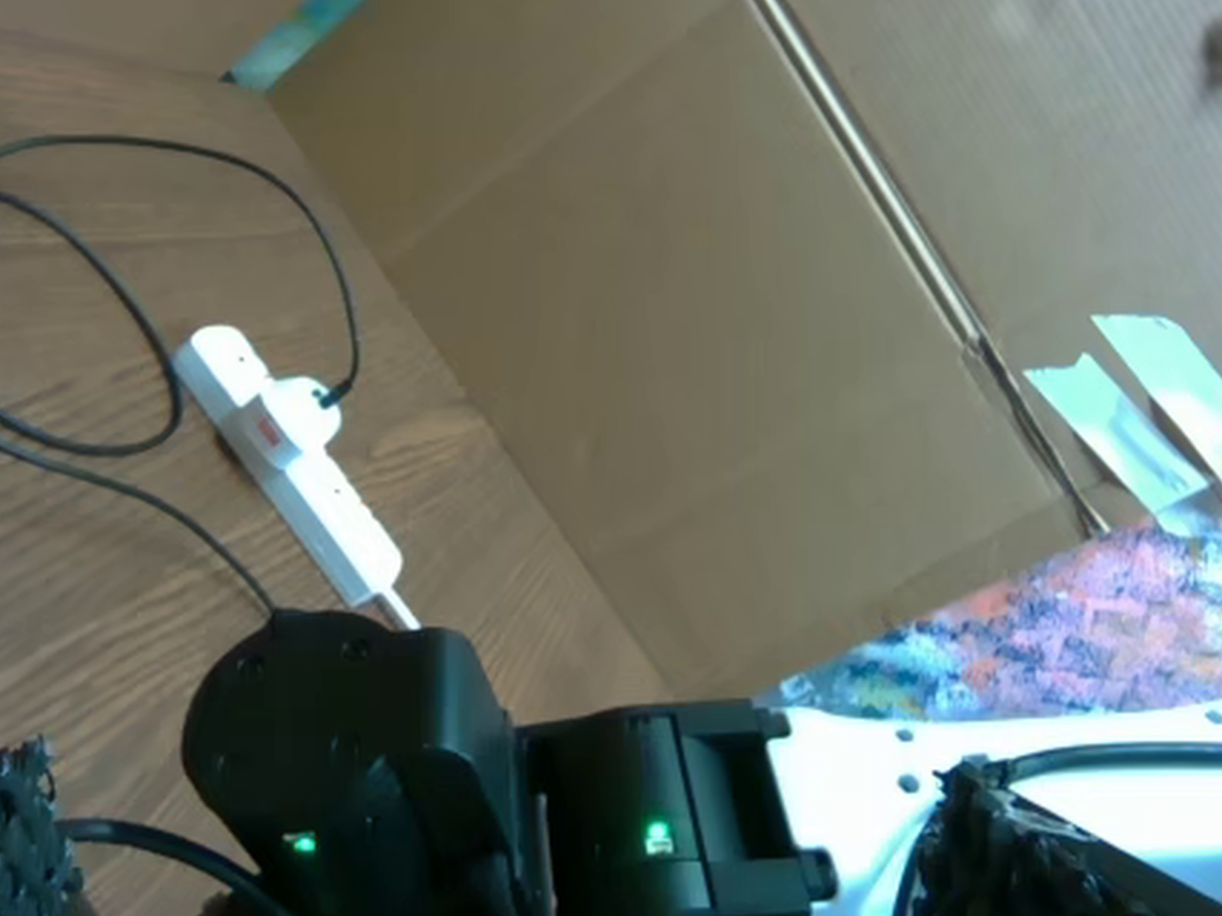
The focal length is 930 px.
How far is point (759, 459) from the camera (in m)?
0.91
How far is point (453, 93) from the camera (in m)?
0.91
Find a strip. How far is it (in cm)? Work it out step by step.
Location: (1111, 422)
Edge pixels: (1058, 366), (1180, 499)
Size in pixels = sqrt((1180 - 1058)^2 + (499 - 366)^2) = 180 px
Real size: about 16.5 cm
Depth = focal length * real size / size in pixels = 930 * 16.5 / 180 = 85.2 cm
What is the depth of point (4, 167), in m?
0.56
